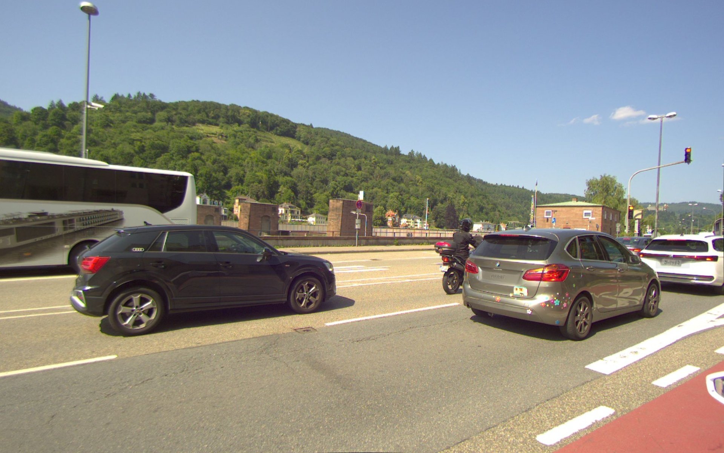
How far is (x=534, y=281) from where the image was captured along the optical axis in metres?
5.13

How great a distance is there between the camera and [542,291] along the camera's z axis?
5084 millimetres

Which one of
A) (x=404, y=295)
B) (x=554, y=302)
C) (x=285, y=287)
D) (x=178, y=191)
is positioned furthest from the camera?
(x=178, y=191)

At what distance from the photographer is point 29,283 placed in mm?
9620

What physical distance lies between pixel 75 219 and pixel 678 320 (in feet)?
51.4

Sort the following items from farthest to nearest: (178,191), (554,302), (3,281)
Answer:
1. (178,191)
2. (3,281)
3. (554,302)

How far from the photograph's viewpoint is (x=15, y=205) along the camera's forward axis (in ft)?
36.0

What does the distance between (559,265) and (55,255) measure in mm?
13957

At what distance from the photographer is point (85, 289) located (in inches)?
189

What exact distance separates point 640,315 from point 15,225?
1596cm

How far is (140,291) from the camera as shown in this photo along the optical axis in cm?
514

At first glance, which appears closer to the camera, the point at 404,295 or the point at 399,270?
the point at 404,295

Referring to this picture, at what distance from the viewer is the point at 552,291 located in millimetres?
5074

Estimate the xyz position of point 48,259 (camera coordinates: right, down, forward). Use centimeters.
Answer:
(-981, 89, 1150)

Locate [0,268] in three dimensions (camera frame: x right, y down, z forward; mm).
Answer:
(-11651, 1225, 11893)

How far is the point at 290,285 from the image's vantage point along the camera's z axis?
21.1 feet

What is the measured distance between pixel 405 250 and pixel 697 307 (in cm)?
1742

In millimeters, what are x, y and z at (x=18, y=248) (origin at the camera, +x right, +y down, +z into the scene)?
(-10291, 545, 11034)

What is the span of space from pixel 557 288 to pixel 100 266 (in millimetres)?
6140

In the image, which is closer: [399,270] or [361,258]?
[399,270]

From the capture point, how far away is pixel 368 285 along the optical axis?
31.5ft

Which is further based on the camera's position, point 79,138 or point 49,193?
point 79,138

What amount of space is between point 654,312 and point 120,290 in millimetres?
8931
